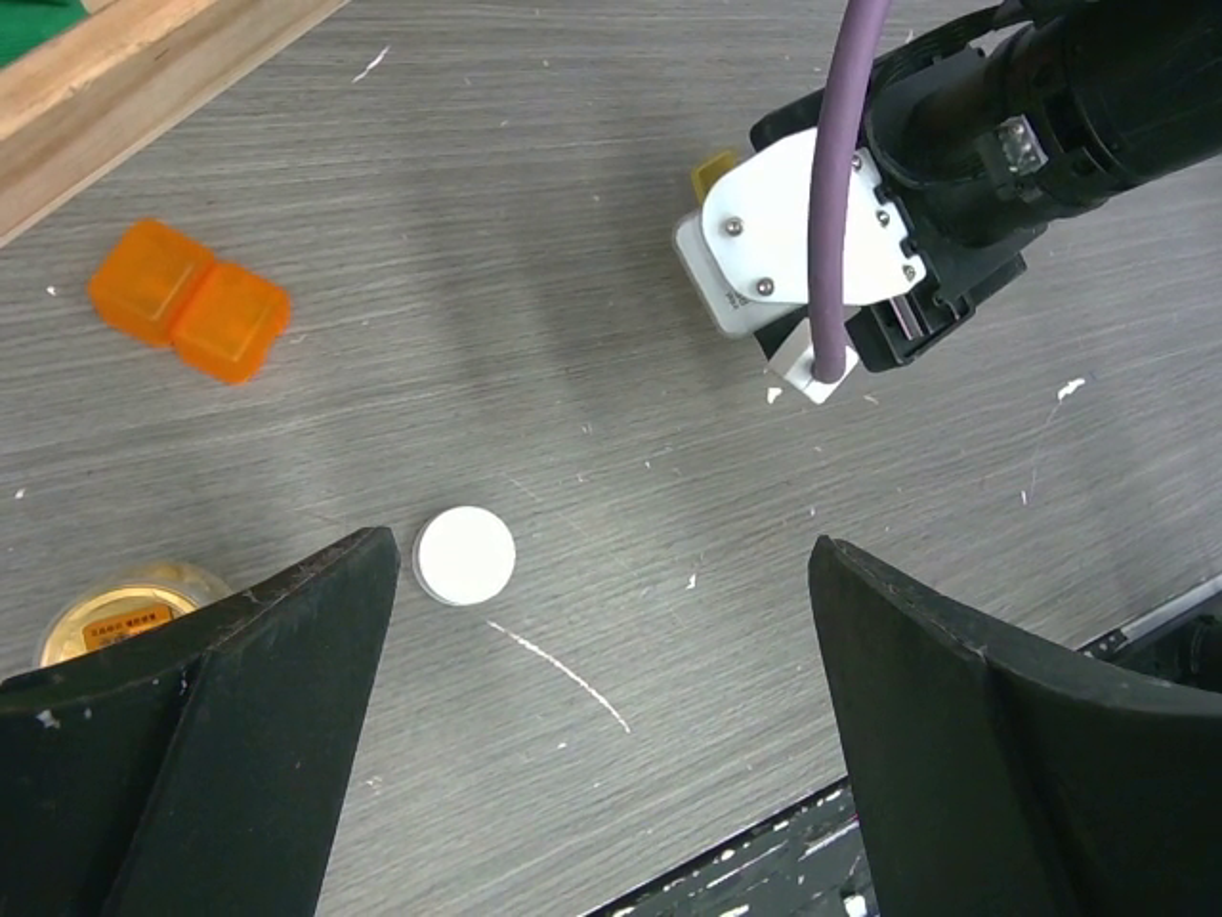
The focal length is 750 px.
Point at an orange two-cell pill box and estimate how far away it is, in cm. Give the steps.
Position in the image: (159, 287)
Endpoints: (166, 345), (214, 256)
Size in pixels = sqrt((214 - 166)^2 + (345 - 256)^2) = 101 px
Real size: about 3.6 cm
Depth = focal length * real size / size in pixels = 750 * 3.6 / 101 = 26.7 cm
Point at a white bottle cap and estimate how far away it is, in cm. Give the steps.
Position in the image: (464, 554)
Endpoints: (415, 555), (514, 555)
Size in pixels = 514 - 415 = 99 px
Real size: about 3.9 cm
Depth = focal length * real size / size in pixels = 750 * 3.9 / 99 = 29.5 cm
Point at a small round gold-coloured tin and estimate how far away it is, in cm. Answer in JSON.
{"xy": [146, 597], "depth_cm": 18.1}
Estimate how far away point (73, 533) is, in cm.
25.5
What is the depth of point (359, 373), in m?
0.30
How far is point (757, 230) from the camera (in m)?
0.22
